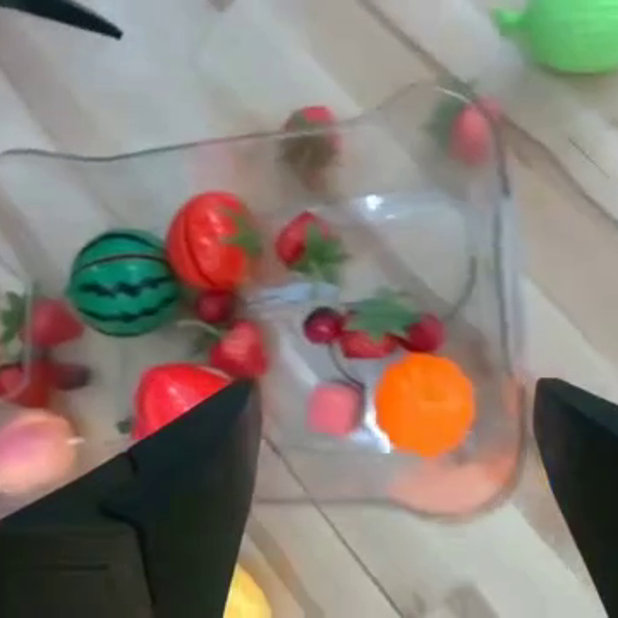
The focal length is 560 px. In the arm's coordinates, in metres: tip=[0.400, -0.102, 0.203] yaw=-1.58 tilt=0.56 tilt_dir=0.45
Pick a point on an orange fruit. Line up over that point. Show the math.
Orange fruit: at (424, 402)
Spot straight below the gripper: (482, 391)
Offset right in the picture ≈ -0.025 m
Offset up in the picture ≈ -0.005 m
Picture right, in the arm's axes = (cos(yaw), sin(yaw)) = (cos(-1.58), sin(-1.58)) = (-0.009, -1.000)
Picture up, in the arm's axes = (-sin(yaw), cos(yaw)) = (1.000, -0.009)
Move = offset right × picture right + offset up × picture up = -0.025 × (-0.009, -1.000) + (-0.005) × (1.000, -0.009) = (-0.005, 0.025) m
Target = tip + move = (0.400, -0.102) + (-0.005, 0.025) = (0.395, -0.077) m
Length of the move = √((-0.005)² + 0.025²) = 0.025 m
Lined up already (within 0.02 m)? 0.025 ≥ 0.02, so no
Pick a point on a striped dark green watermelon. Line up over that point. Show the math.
Striped dark green watermelon: at (124, 290)
Spot straight below the gripper: (482, 391)
Offset right in the picture ≈ -0.181 m
Offset up in the picture ≈ 0.052 m
Picture right, in the arm's axes = (cos(yaw), sin(yaw)) = (cos(-1.58), sin(-1.58)) = (-0.009, -1.000)
Picture up, in the arm's axes = (-sin(yaw), cos(yaw)) = (1.000, -0.009)
Move = offset right × picture right + offset up × picture up = -0.181 × (-0.009, -1.000) + 0.052 × (1.000, -0.009) = (0.054, 0.181) m
Target = tip + move = (0.400, -0.102) + (0.054, 0.181) = (0.454, 0.079) m
Length of the move = √(0.054² + 0.181²) = 0.189 m
Lined up already (within 0.02 m)? 0.189 ≥ 0.02, so no
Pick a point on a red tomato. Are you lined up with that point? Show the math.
Red tomato: at (212, 232)
Spot straight below the gripper: (482, 391)
Offset right in the picture ≈ -0.133 m
Offset up in the picture ≈ 0.082 m
Picture right, in the arm's axes = (cos(yaw), sin(yaw)) = (cos(-1.58), sin(-1.58)) = (-0.009, -1.000)
Picture up, in the arm's axes = (-sin(yaw), cos(yaw)) = (1.000, -0.009)
Move = offset right × picture right + offset up × picture up = -0.133 × (-0.009, -1.000) + 0.082 × (1.000, -0.009) = (0.083, 0.132) m
Target = tip + move = (0.400, -0.102) + (0.083, 0.132) = (0.483, 0.030) m
Length of the move = √(0.083² + 0.132²) = 0.156 m
Lined up (within 0.02 m)? 0.156 ≥ 0.02, so no
